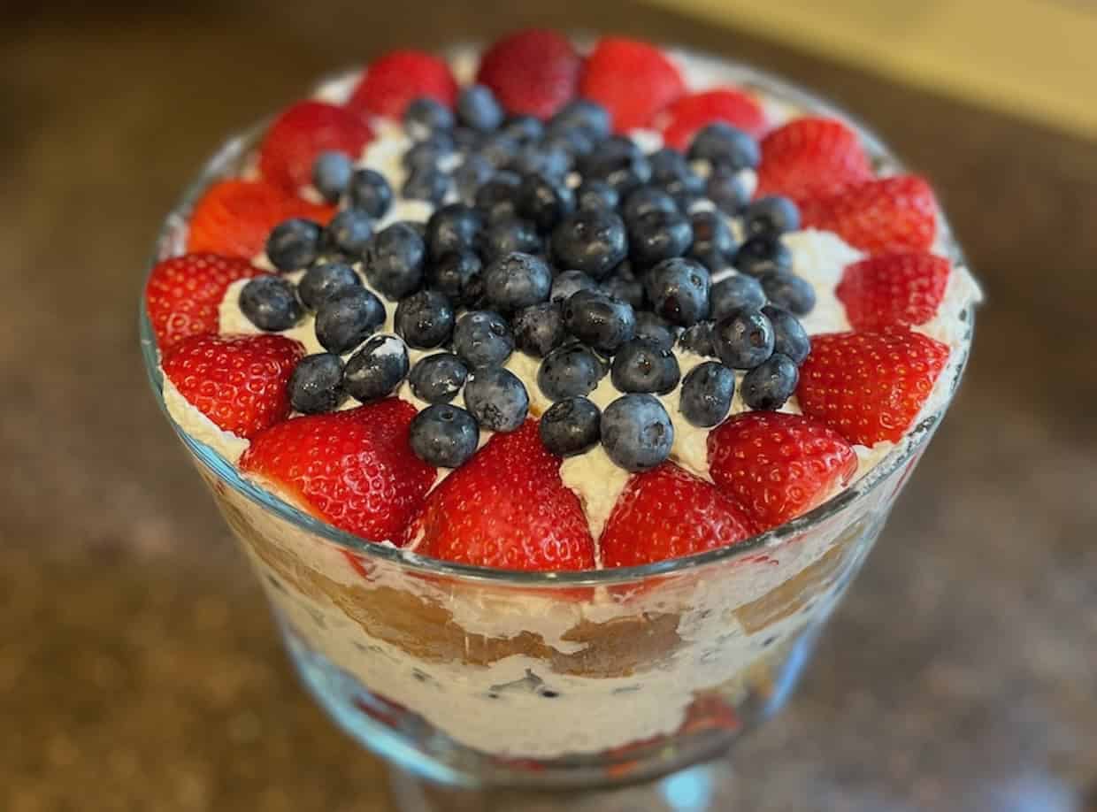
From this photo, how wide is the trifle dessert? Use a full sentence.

The true width of the trifle dessert is 183 mm.

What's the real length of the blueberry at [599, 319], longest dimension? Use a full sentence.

The overall length of the blueberry at [599, 319] works out to 17 mm.

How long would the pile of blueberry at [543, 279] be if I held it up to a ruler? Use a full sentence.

Judging from the image, the pile of blueberry at [543, 279] is about 134 mm long.

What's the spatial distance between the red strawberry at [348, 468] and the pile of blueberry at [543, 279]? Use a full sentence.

In the real scene, the red strawberry at [348, 468] and the pile of blueberry at [543, 279] are separated by 66 mm, point to point.

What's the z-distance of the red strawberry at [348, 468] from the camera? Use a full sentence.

The scene depth at the red strawberry at [348, 468] is 361 mm.

